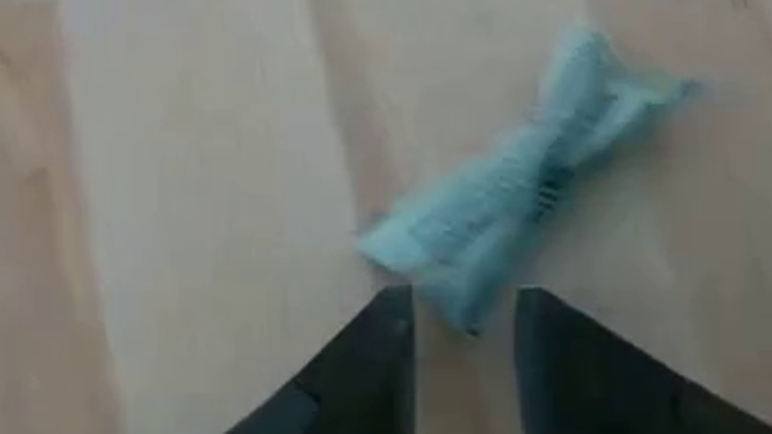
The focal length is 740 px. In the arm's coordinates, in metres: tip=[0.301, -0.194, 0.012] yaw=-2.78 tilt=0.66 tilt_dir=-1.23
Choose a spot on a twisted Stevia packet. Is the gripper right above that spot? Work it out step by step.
Twisted Stevia packet: at (526, 179)
Where the gripper would land: (466, 321)
Offset right in the picture: about 0.010 m
Offset up in the picture: about 0.022 m
Picture right, in the arm's axes = (cos(yaw), sin(yaw)) = (cos(-2.78), sin(-2.78)) = (-0.935, -0.354)
Picture up, in the arm's axes = (-sin(yaw), cos(yaw)) = (0.354, -0.935)
Move = offset right * picture right + offset up * picture up = 0.010 * (-0.935, -0.354) + 0.022 * (0.354, -0.935) = (-0.002, -0.024) m
Goal = tip + move = (0.301, -0.194) + (-0.002, -0.024) = (0.299, -0.218) m
Distance to move = sqrt((-0.002)^2 + (-0.024)^2) = 0.024 m
Lined up (within 0.02 m)? 0.024 >= 0.02, so no
